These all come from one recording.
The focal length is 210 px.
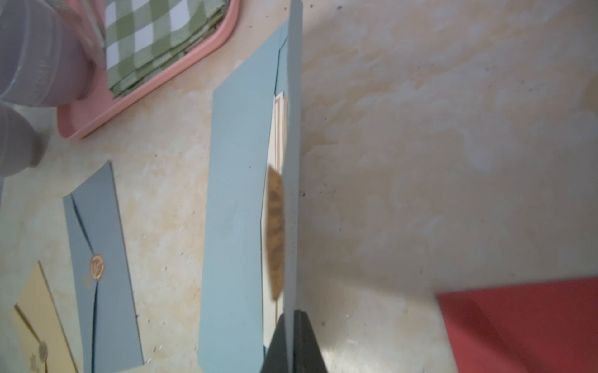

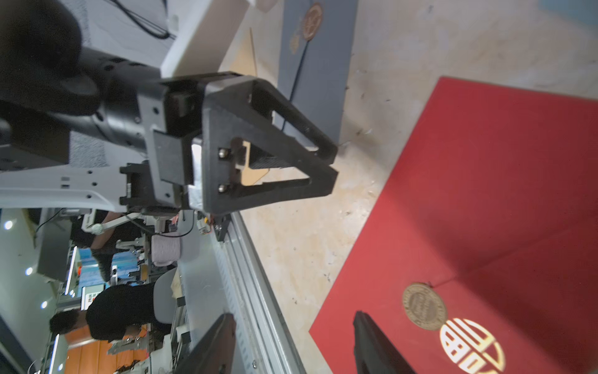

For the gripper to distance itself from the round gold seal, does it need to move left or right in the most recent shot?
left

